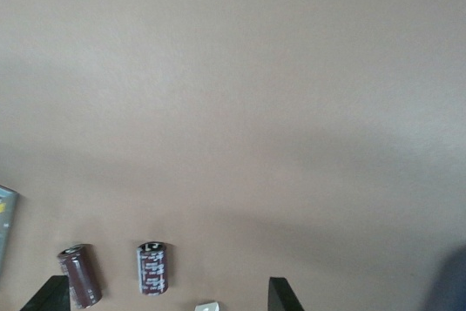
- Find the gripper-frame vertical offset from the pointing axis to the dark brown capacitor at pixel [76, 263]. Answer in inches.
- down 2.2 inches
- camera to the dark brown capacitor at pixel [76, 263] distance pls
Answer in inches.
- 14.0 inches
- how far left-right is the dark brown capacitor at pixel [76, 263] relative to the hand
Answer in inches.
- left 4.3 inches
